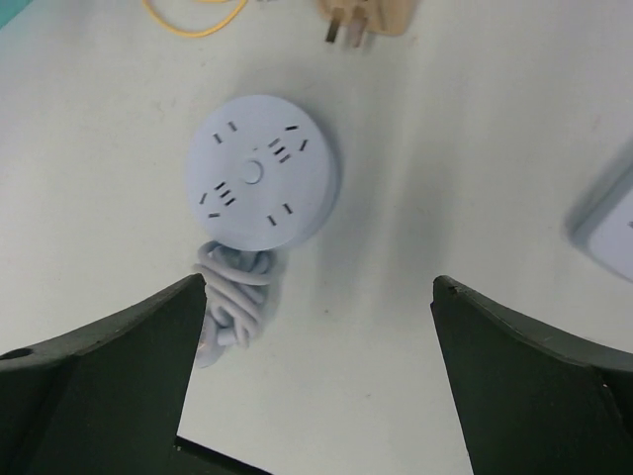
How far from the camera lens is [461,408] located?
118 mm

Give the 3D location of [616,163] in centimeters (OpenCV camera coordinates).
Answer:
(17.1, -4.4, 22.0)

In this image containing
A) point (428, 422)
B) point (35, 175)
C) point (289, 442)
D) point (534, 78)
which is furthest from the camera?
point (35, 175)

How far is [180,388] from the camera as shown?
124mm

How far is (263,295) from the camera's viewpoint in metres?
0.283

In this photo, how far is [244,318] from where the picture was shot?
0.253m

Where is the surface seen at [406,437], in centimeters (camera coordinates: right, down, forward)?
(5.9, 13.6, 26.4)

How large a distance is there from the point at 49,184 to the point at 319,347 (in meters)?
0.267

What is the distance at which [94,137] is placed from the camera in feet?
1.023

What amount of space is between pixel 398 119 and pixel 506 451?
8.10 inches

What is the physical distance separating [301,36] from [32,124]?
9.69 inches

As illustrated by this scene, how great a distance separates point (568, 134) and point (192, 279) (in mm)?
224

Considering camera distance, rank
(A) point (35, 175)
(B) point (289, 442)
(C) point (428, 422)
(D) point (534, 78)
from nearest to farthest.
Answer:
(D) point (534, 78), (C) point (428, 422), (B) point (289, 442), (A) point (35, 175)

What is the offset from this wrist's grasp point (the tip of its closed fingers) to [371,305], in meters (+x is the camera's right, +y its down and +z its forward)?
(0.036, 0.027, 0.114)

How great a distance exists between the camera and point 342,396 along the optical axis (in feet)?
0.898

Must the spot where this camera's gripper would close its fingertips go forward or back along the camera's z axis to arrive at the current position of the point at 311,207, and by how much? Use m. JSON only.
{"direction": "forward", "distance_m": 0.088}

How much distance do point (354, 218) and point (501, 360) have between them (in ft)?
0.584

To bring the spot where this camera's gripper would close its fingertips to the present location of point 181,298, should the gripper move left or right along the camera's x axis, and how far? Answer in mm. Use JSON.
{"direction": "left", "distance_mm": 44}

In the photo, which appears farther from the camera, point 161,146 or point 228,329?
point 161,146

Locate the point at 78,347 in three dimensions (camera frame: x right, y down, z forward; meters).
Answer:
(-0.051, 0.023, 0.081)

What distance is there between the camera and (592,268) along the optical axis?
228 millimetres

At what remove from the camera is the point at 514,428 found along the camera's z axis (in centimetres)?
8.5

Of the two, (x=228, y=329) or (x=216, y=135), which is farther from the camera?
(x=228, y=329)

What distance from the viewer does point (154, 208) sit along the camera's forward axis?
0.302 metres

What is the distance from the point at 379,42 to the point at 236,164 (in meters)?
0.122

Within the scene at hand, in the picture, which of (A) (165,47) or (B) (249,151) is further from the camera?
(A) (165,47)

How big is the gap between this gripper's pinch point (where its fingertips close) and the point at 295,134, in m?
0.123
